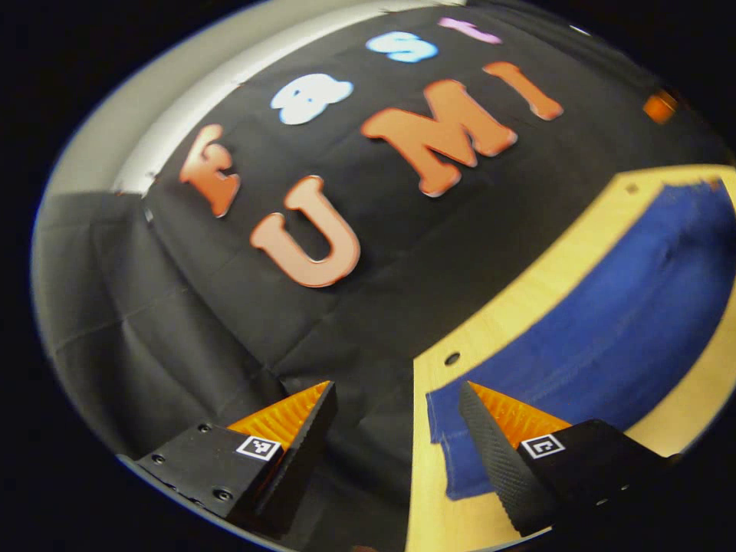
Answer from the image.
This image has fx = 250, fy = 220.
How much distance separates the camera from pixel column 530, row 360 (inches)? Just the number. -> 15.2
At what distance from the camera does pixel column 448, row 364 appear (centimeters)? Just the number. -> 63.5
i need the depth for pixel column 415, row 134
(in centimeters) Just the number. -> 59.5
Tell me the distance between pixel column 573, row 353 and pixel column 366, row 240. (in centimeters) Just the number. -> 63.5
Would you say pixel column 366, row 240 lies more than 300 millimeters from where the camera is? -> yes
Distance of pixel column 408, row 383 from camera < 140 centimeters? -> yes
